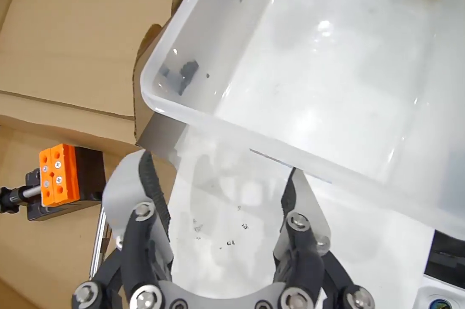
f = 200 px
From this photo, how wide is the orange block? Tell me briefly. 3.4 cm or so.
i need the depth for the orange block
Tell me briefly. Around 19.0 cm.
